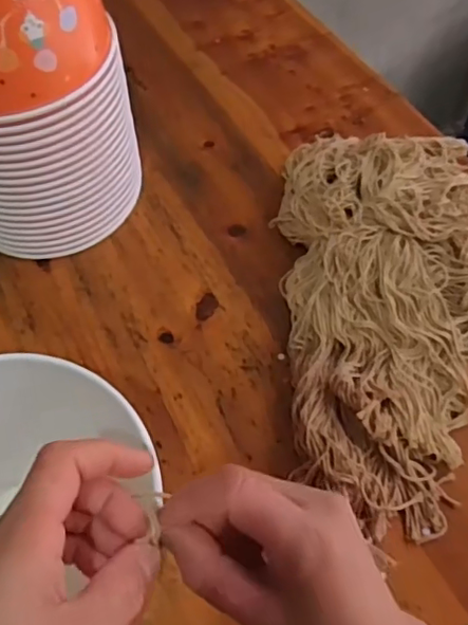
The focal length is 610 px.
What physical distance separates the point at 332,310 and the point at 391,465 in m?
0.12

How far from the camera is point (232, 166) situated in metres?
0.59

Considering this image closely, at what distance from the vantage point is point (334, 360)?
0.44 meters

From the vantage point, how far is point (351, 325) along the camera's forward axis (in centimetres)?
45.0

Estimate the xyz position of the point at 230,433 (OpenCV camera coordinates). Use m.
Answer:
(-0.003, 0.087, 0.439)

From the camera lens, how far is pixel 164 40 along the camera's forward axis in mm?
706

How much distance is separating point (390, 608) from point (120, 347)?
0.28 metres

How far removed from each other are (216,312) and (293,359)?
0.08m

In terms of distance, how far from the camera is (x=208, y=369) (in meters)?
0.47

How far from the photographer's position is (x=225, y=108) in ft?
2.11

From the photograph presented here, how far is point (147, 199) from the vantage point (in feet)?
1.85

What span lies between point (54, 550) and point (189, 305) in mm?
297

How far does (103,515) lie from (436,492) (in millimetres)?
241

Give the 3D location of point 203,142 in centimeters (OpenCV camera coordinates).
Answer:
(-3.2, -17.0, 60.9)

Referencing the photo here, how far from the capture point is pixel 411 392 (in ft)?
1.42

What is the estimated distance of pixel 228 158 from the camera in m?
0.60

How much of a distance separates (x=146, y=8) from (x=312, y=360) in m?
0.53

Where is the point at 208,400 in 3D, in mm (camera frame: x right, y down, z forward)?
(-20, 65, 452)
